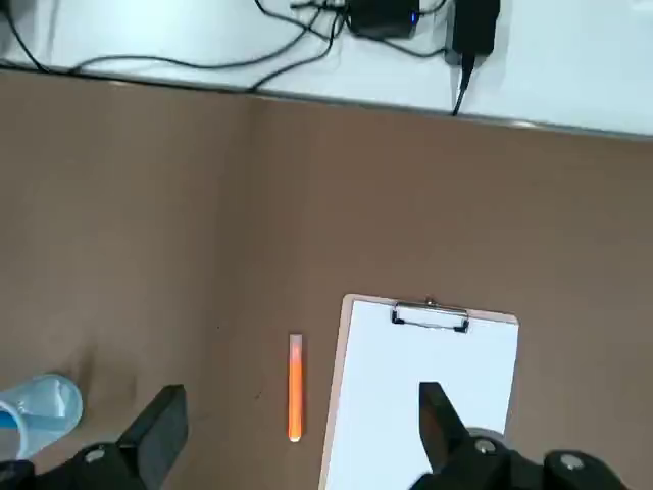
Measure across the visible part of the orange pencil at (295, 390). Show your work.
Physical size: about 13.4 cm
Opposite edges: (295, 334), (295, 441)
Size in the image = 441 - 334 = 107 px
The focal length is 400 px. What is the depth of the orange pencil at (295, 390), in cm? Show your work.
Depth = focal length * physical size / size in the image = 400 * 13.4 / 107 = 50.1 cm
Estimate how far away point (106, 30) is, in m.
0.53
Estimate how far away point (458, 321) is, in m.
0.50
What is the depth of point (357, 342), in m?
0.50
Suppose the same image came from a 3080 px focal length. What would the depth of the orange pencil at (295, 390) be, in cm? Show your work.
Depth = focal length * physical size / size in the image = 3080 * 13.4 / 107 = 385.7 cm
